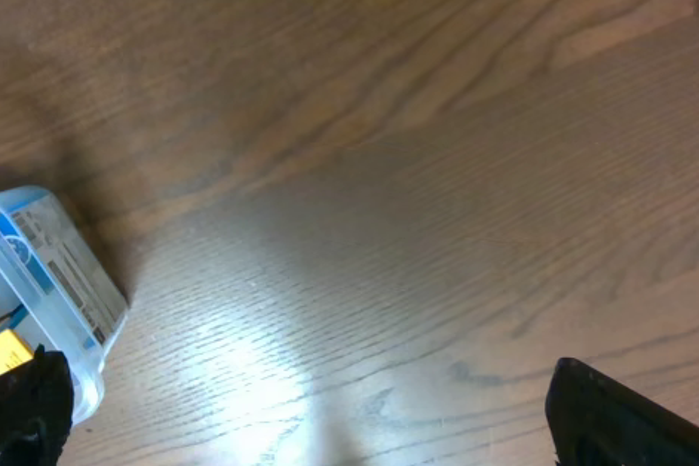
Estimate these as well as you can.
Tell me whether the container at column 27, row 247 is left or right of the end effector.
left

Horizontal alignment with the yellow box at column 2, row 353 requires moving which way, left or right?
left

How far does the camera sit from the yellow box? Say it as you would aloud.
twenty-five centimetres

